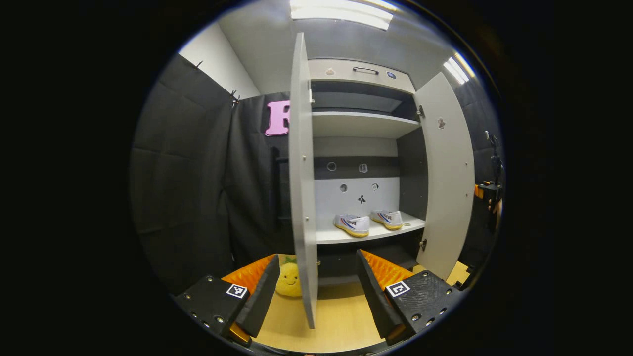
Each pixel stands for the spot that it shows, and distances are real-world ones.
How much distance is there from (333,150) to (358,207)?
33.5cm

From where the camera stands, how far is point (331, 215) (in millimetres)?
731

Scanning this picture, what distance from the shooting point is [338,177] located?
2.347 ft

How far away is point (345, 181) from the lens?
72.1 cm

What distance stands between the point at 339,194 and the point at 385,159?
311 millimetres

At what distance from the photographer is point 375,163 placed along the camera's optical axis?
729mm

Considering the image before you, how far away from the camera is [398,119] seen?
47.6 cm

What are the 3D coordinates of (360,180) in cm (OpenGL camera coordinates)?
(22.0, 0.4, -72.8)

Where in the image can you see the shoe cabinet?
[363,126]

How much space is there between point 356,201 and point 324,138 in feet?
1.223

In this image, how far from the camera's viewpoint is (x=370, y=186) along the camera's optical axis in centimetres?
73.8

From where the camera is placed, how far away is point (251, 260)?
3.755 feet

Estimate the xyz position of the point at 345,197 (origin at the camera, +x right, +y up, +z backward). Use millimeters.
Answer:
(148, -86, -729)

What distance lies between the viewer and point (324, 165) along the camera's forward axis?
2.307 feet
